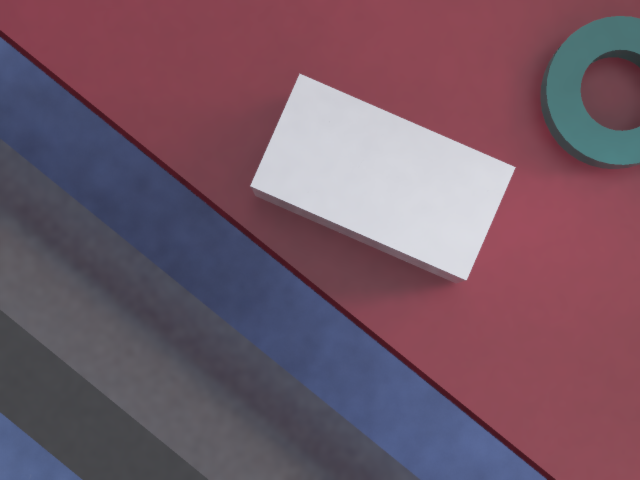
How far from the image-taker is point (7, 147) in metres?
1.341

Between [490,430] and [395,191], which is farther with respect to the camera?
[490,430]

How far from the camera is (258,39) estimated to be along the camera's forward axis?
691mm

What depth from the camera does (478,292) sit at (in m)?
0.686

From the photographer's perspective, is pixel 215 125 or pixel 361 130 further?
pixel 215 125

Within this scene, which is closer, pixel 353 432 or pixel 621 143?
pixel 621 143

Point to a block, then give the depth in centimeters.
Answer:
[381,180], 63.8 centimeters

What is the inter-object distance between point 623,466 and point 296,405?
376 mm

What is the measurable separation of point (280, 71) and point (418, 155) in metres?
0.082

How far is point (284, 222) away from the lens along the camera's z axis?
0.687 metres

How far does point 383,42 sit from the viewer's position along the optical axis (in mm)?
691

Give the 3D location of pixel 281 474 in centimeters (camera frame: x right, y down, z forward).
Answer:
(-1.3, 8.0, 57.9)

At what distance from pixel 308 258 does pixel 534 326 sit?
95 millimetres

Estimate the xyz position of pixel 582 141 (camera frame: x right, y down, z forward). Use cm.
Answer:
(10.3, -3.9, 66.9)

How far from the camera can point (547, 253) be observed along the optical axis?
27.02 inches

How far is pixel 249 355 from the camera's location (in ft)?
3.827

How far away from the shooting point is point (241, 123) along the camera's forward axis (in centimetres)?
68.9

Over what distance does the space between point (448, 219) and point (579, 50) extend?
0.092 m
